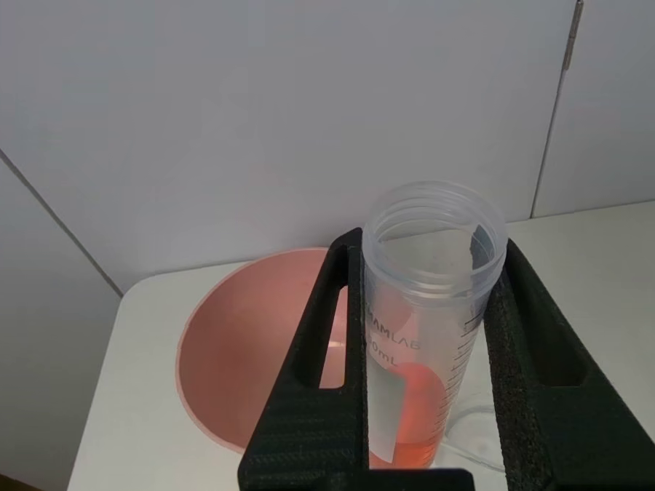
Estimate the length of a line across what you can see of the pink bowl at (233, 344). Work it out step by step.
True size: about 12.7 cm
Edge pixels: (199, 427), (271, 255)
Size in the image = sqrt((271 - 199)^2 + (427 - 255)^2) = 186 px
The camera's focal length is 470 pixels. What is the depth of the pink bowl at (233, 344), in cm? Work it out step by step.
Depth = focal length * true size / size in the image = 470 * 12.7 / 186 = 32.1 cm
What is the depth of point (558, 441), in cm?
6.8
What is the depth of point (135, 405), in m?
0.365
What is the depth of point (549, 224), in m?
0.445
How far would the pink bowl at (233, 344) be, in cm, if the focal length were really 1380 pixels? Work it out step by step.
Depth = focal length * true size / size in the image = 1380 * 12.7 / 186 = 94.2 cm
